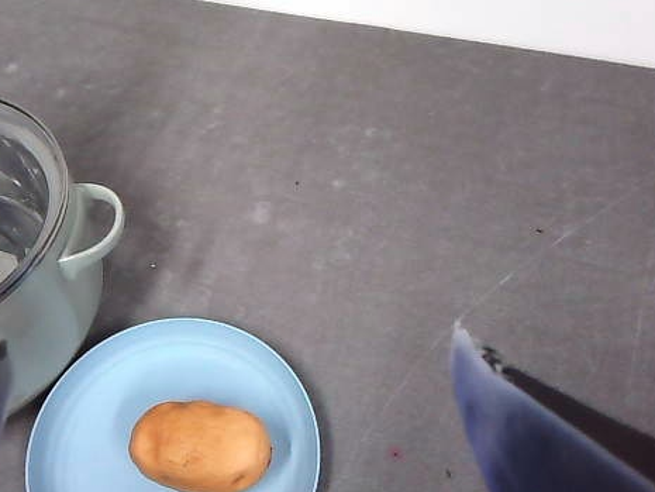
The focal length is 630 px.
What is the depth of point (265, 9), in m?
0.82
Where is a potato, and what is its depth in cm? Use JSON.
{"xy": [200, 450], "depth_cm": 40.4}
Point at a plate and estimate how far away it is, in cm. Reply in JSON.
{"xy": [92, 464], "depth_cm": 45.0}
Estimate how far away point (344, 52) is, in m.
0.76
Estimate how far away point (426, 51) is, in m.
0.76
